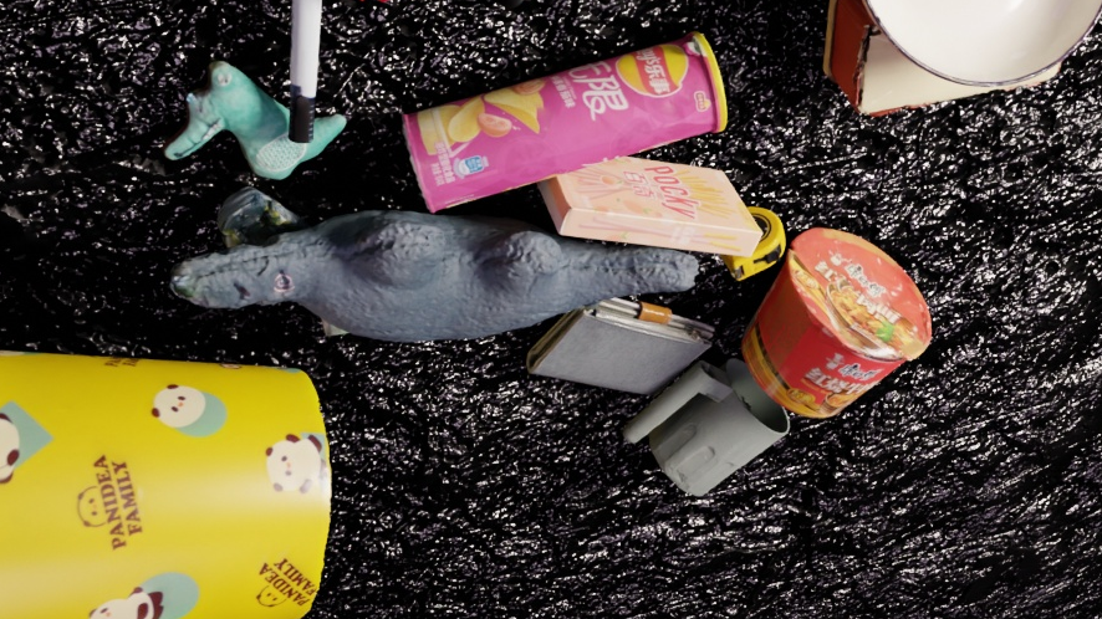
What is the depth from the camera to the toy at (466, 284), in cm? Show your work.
Edges: (172, 274), (697, 274)
Real size parallel to the image plane: about 36.5 cm
Size in the image = 697 - 172 = 525 px
Focal length: about 1140 px
Depth = focal length * real size / size in the image = 1140 * 36.5 / 525 = 79.3 cm
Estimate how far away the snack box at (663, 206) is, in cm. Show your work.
Edges: (540, 191), (752, 216)
Real size parallel to the image plane: about 15.6 cm
Size in the image = sqrt((752 - 540)^2 + (216 - 191)^2) = 213 px
Depth = focal length * real size / size in the image = 1140 * 15.6 / 213 = 83.5 cm
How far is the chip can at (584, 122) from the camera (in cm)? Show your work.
Edges: (411, 163), (721, 76)
Real size parallel to the image plane: about 21.9 cm
Size in the image = sqrt((721 - 411)^2 + (163 - 76)^2) = 322 px
Depth = focal length * real size / size in the image = 1140 * 21.9 / 322 = 77.5 cm
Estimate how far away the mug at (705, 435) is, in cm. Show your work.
Edges: (660, 468), (757, 383)
Real size parallel to the image plane: about 11.6 cm
Size in the image = sqrt((757 - 660)^2 + (468 - 383)^2) = 129 px
Depth = focal length * real size / size in the image = 1140 * 11.6 / 129 = 102.5 cm
